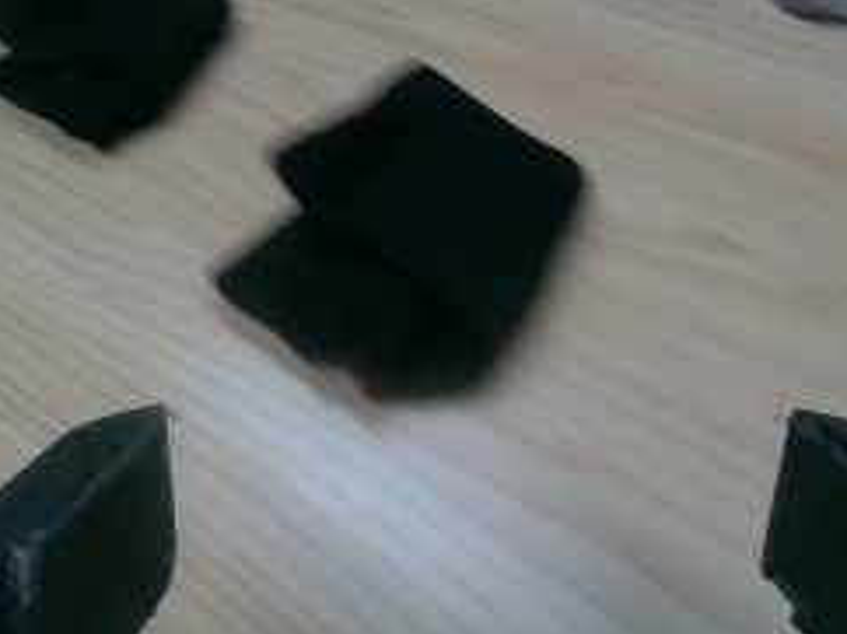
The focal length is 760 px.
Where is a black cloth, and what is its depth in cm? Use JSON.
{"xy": [393, 281], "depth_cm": 19.7}
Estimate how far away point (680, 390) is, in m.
0.198
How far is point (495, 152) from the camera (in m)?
0.220
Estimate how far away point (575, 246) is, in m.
0.231
